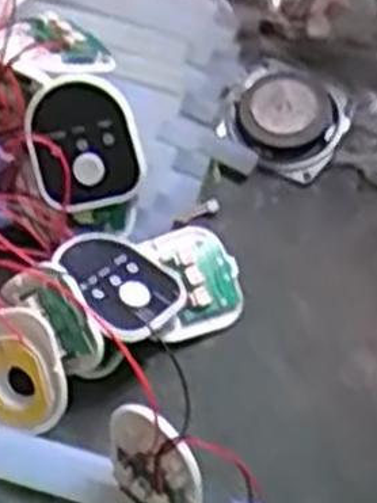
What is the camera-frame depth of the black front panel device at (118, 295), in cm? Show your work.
Opposite edges: (79, 234), (154, 334)
Real size across the line of sight ≈ 5.6 cm
Size in pixels = √((154 − 79)² + (334 − 234)²) = 125 px
Focal length ≈ 1040 px
Depth = focal length × real size / size in pixels = 1040 × 5.6 / 125 = 46.6 cm
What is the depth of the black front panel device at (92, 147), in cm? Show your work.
Opposite edges: (75, 76), (75, 217)
Real size across the line of sight ≈ 6.2 cm
Size in pixels = 217 − 76 = 141 px
Depth = focal length × real size / size in pixels = 1040 × 6.2 / 141 = 45.7 cm
